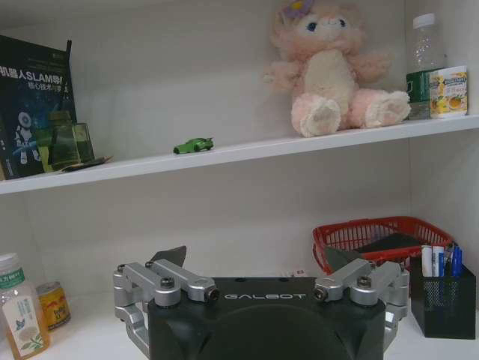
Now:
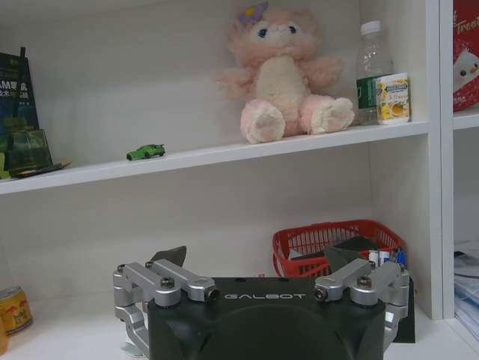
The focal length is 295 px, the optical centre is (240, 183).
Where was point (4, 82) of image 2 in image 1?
[47, 75]
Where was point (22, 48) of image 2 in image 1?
[69, 42]
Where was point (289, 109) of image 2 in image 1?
[340, 102]
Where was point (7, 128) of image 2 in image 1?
[52, 122]
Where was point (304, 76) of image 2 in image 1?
[353, 71]
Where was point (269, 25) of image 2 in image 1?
[319, 19]
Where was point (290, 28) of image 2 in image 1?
[340, 21]
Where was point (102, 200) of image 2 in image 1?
[138, 196]
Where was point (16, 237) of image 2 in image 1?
[51, 232]
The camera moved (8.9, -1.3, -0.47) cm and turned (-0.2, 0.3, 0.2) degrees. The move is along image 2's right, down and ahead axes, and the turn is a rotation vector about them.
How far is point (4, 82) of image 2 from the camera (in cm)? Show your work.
In image 1: (47, 75)
Lens distortion: small
With the camera's turn undone = (47, 75) rotated by (0.2, -0.3, -0.2) degrees = (44, 74)
Parallax in x = 44 - 4 = 40 px
Pixels from centre = 44 - 240 = -196 px
Depth = (focal length * move right - pixels from centre * move ahead) / parallax = (295 * 8.9 - (-196) * (-0.47)) / 40 = (2625.5 - 92.12) / 40 = 2533.38 / 40 = 63.3 cm
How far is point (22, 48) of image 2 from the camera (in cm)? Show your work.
In image 1: (69, 42)
Lens distortion: small
With the camera's turn undone = (69, 42) rotated by (0.2, -0.3, -0.2) degrees = (66, 41)
Parallax in x = 66 - 22 = 44 px
Pixels from centre = 66 - 240 = -174 px
Depth = (focal length * move right - pixels from centre * move ahead) / parallax = (295 * 8.9 - (-174) * (-0.47)) / 44 = (2625.5 - 81.78) / 44 = 2543.72 / 44 = 57.8 cm
